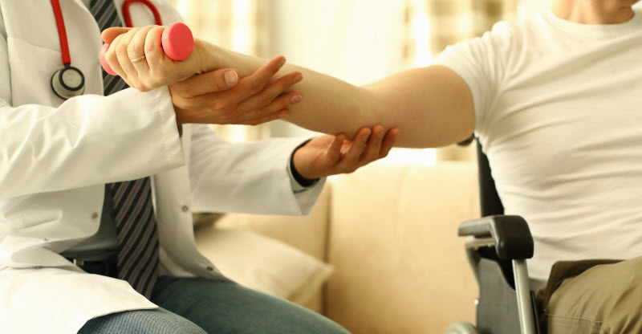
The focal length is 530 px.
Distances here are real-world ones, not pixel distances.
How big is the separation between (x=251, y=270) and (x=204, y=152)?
572 millimetres

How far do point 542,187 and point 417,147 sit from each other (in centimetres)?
25

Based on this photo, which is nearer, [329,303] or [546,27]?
[546,27]

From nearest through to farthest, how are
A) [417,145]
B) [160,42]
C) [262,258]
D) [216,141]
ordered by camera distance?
[160,42], [417,145], [216,141], [262,258]

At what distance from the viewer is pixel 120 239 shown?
0.95 metres

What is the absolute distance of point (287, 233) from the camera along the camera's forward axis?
1.98m

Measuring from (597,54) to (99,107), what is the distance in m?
0.89

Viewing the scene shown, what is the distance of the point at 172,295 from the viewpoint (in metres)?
1.02

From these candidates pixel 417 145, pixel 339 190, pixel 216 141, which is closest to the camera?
pixel 417 145

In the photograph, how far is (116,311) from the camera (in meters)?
0.72

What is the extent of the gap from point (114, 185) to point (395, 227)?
1.11 meters

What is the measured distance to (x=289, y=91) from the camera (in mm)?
856

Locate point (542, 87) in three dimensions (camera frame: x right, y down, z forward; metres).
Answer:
(0.42, -0.15, 1.01)

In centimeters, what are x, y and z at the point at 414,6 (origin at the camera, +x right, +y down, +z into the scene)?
(38, -65, 216)

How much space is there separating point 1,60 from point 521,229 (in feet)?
2.86

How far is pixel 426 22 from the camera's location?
2113mm

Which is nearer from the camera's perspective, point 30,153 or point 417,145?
point 30,153

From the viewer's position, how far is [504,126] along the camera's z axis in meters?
1.04

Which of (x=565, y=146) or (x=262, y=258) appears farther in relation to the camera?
(x=262, y=258)

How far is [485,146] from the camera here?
1.09 meters

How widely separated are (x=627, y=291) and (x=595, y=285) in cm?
6

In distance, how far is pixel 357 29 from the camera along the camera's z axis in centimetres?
241

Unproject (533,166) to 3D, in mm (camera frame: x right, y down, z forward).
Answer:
(398, -1, 1000)
